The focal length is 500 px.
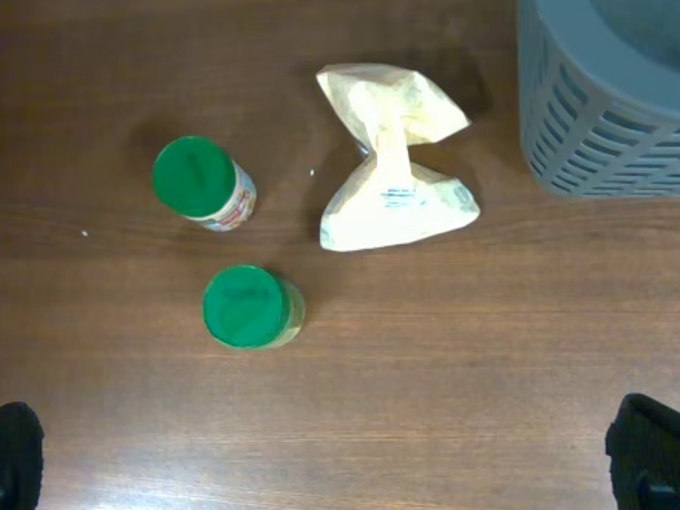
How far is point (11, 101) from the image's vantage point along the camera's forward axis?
0.566m

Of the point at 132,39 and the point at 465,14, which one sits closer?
the point at 465,14

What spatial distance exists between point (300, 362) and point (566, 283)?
0.248 metres

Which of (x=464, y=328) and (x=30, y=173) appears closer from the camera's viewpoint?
(x=464, y=328)

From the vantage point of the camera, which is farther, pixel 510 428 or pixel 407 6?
pixel 407 6

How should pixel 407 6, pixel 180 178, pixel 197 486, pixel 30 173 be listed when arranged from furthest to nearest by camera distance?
1. pixel 30 173
2. pixel 407 6
3. pixel 197 486
4. pixel 180 178

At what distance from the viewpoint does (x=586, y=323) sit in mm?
427

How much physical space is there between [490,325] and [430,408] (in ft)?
0.296

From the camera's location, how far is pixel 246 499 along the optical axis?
1.479 feet

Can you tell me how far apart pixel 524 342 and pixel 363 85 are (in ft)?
0.852

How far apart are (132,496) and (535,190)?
46.7cm

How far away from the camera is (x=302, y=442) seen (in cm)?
45.1

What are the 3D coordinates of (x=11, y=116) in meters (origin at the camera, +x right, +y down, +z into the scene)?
(-0.365, -0.154, 0.563)

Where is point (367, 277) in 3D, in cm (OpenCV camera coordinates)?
(2.5, 2.1, 46.5)

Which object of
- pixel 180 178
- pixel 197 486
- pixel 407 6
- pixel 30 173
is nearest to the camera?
pixel 180 178

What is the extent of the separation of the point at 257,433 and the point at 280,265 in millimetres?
156

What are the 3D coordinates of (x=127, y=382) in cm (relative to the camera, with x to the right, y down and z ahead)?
(-20.4, 12.3, 48.8)

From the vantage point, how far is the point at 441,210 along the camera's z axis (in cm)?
43.2

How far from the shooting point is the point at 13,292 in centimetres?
52.5

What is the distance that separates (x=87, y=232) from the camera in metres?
0.522

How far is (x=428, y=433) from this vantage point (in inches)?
17.09

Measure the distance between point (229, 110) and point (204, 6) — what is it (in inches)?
5.04

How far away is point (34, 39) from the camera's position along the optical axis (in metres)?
0.576
